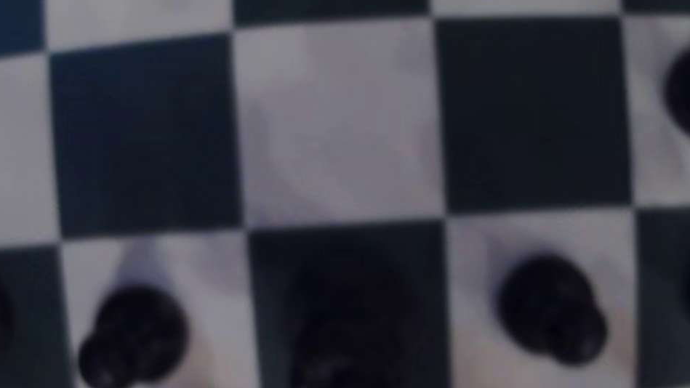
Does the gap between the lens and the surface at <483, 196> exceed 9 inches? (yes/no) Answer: no
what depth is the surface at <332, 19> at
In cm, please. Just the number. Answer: 16.1
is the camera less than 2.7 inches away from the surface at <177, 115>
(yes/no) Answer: no
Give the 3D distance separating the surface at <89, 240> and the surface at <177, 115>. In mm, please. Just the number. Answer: 29
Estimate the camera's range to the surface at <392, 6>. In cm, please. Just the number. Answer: 16.1
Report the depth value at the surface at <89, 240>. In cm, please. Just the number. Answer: 16.4
